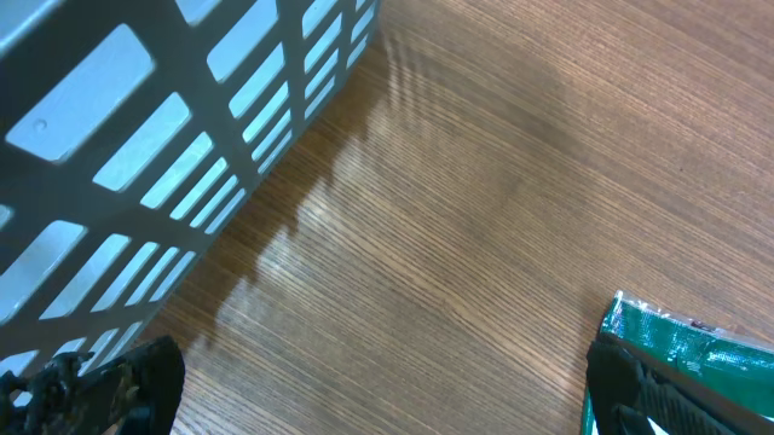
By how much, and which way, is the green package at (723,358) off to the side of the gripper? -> Right by 20.4 cm
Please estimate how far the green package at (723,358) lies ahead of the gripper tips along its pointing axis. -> Around 10.4 cm
